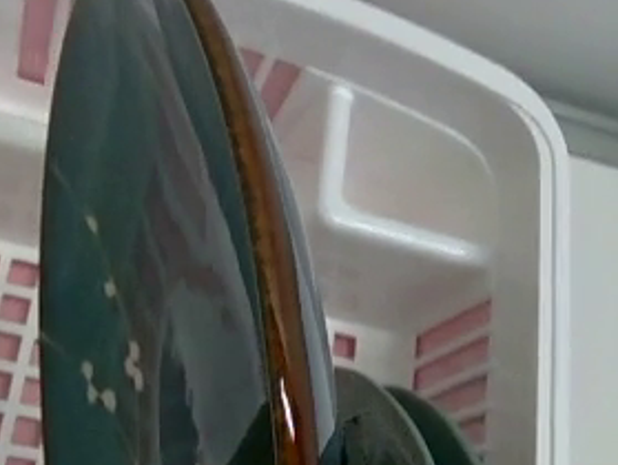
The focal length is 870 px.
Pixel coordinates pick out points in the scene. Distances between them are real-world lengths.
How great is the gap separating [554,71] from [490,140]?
0.798ft

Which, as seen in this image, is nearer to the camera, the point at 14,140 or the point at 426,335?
the point at 14,140

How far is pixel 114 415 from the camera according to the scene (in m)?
0.245

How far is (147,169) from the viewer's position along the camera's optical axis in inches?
7.80

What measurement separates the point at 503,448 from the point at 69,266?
8.69 inches

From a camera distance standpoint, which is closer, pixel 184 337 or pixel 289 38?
pixel 184 337

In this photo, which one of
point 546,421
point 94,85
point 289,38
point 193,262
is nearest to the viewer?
point 193,262

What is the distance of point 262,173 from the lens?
5.14 inches

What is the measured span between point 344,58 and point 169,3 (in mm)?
277

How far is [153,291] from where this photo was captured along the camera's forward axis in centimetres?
20.8

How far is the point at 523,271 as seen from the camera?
0.413 meters

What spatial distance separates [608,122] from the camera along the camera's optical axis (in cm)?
68.2

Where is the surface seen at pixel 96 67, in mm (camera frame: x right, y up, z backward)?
(-52, 40, -219)

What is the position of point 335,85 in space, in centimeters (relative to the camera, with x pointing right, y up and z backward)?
(1.4, 7.4, -44.8)

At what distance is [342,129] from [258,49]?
57 millimetres

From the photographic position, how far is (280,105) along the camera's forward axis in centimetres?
46.9

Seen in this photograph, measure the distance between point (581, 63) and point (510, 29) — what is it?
0.068 metres

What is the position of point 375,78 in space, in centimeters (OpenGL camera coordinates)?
(3.3, 7.6, -44.2)

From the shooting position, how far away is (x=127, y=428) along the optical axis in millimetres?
238

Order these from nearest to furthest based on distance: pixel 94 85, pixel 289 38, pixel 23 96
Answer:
pixel 94 85, pixel 289 38, pixel 23 96

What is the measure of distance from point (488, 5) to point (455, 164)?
19.4cm

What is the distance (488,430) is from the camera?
1.311 ft
